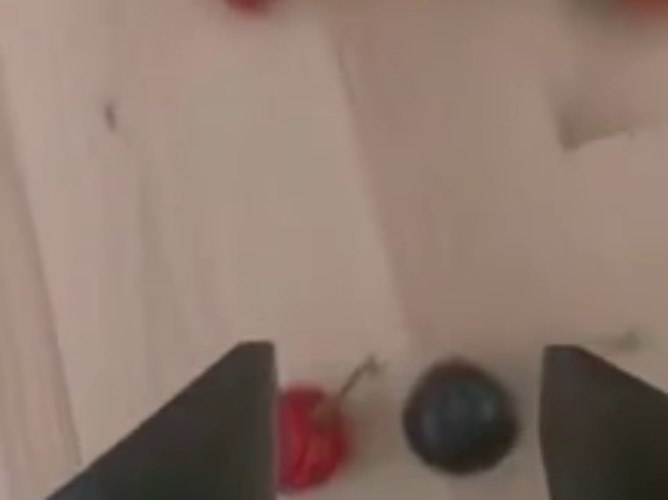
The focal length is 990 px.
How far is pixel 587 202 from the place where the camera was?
233 mm

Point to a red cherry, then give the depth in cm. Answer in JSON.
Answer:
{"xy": [312, 434], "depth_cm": 23.4}

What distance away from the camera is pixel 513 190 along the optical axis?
0.238m

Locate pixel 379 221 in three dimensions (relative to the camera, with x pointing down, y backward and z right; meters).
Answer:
(-0.007, -0.247, 0.011)

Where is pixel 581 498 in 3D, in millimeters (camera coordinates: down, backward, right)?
(25, -101, 25)

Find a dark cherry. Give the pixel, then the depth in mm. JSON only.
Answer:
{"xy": [462, 419], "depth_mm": 218}

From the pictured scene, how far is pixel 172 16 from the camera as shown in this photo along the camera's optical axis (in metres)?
0.269

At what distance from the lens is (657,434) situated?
0.082m

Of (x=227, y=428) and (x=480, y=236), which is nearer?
(x=227, y=428)

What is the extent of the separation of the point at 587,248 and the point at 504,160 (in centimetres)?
2.9

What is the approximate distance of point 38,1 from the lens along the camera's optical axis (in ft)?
0.927

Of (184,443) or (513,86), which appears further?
(513,86)

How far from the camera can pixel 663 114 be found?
22.9cm

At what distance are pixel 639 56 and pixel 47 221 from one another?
162 millimetres

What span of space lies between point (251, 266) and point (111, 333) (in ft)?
0.145

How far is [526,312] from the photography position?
235mm

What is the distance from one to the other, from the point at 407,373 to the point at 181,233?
2.79 inches

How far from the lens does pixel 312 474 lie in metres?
0.236

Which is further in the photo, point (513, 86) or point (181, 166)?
point (181, 166)
